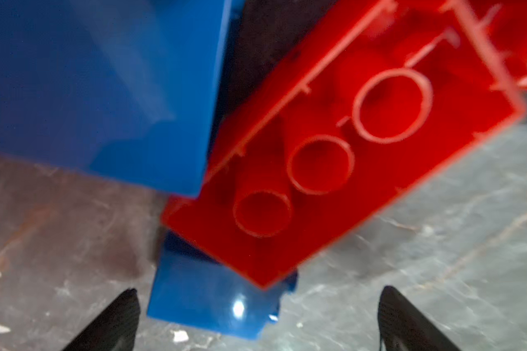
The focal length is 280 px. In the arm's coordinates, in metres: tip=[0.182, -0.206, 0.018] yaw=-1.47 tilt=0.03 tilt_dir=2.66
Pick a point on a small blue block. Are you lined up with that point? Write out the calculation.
Small blue block: pixel (207, 302)
Where the gripper would land: (258, 301)
Error right in the picture ≈ -0.016 m
Error up in the picture ≈ 0.009 m
Picture right, in the arm's axes = (cos(yaw), sin(yaw)) = (cos(-1.47), sin(-1.47)) = (0.101, -0.995)
Picture up, in the arm's axes = (-sin(yaw), cos(yaw)) = (0.995, 0.101)
Move = error right × picture right + error up × picture up = -0.016 × (0.101, -0.995) + 0.009 × (0.995, 0.101) = (0.007, 0.017) m
Target = tip + move = (0.182, -0.206) + (0.007, 0.017) = (0.189, -0.189) m
Distance to move = √(0.007² + 0.017²) = 0.018 m
Lined up (within 0.02 m)? 0.018 < 0.02, so yes
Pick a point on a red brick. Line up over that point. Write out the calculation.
Red brick: pixel (358, 123)
Where the gripper would land: (258, 301)
Error right in the picture ≈ 0.018 m
Error up in the picture ≈ 0.069 m
Picture right, in the arm's axes = (cos(yaw), sin(yaw)) = (cos(-1.47), sin(-1.47)) = (0.101, -0.995)
Picture up, in the arm's axes = (-sin(yaw), cos(yaw)) = (0.995, 0.101)
Move = error right × picture right + error up × picture up = 0.018 × (0.101, -0.995) + 0.069 × (0.995, 0.101) = (0.070, -0.011) m
Target = tip + move = (0.182, -0.206) + (0.070, -0.011) = (0.252, -0.217) m
Distance to move = √(0.070² + (-0.011)²) = 0.071 m
Lined up before moving (within 0.02 m)? 0.071 ≥ 0.02, so no
